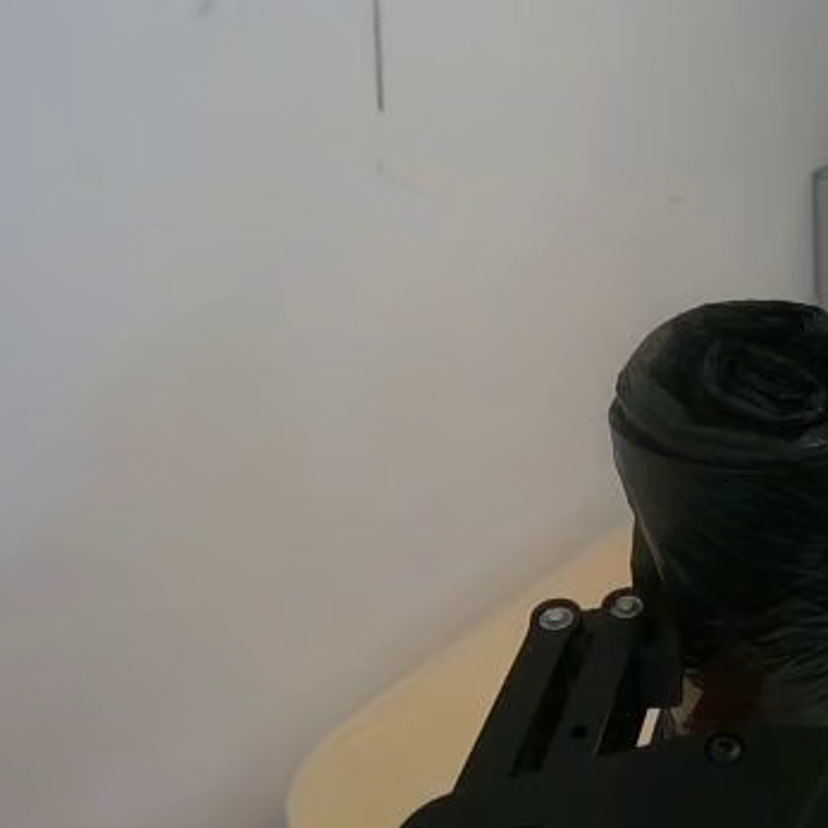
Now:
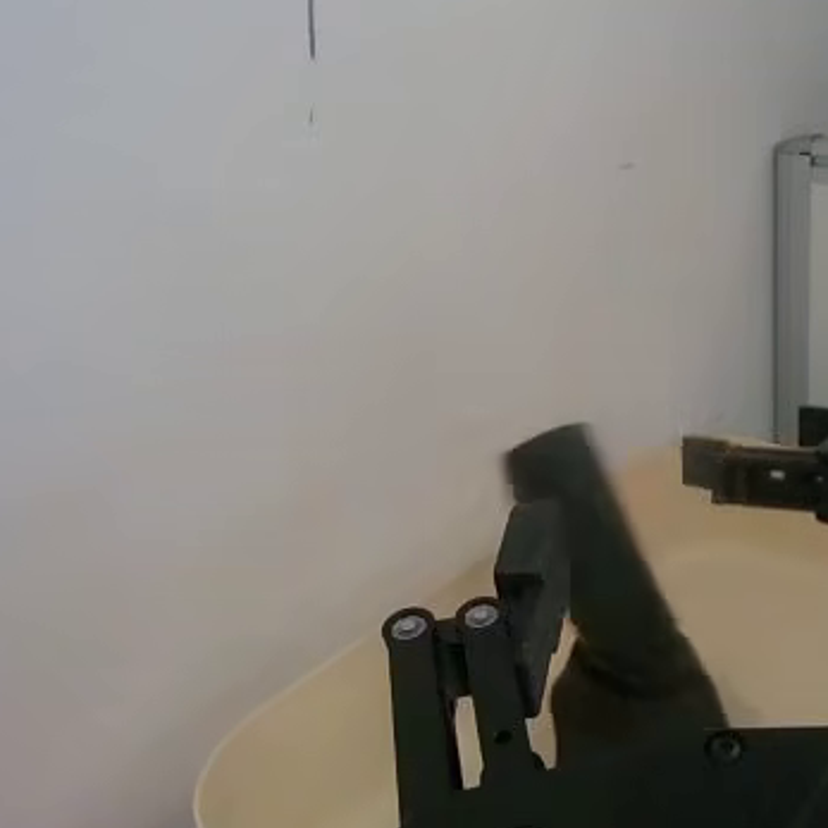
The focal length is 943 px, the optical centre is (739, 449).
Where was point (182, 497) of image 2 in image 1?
[266, 524]
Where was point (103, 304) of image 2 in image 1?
[197, 345]
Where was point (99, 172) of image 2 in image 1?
[195, 224]
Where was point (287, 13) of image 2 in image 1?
[360, 69]
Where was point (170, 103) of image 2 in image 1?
[257, 158]
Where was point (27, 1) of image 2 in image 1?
[137, 72]
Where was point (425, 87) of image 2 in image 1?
[485, 131]
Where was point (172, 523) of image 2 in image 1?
[258, 549]
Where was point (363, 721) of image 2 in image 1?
[436, 736]
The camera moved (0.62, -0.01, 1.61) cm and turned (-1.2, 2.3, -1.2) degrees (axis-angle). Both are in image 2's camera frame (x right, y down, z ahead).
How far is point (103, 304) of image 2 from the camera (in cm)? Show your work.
Match in image 1: (197, 345)
Lens distortion: too large to triangulate
Estimated depth ≈ 34.0 cm
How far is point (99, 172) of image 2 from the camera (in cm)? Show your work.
Match in image 1: (195, 224)
Lens distortion: too large to triangulate
Estimated depth ≈ 32.0 cm
